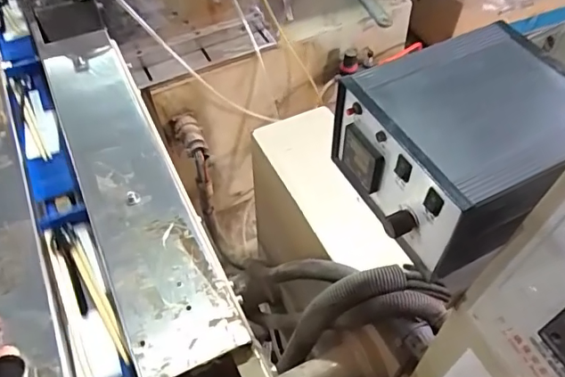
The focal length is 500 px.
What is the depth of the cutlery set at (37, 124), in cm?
71.2
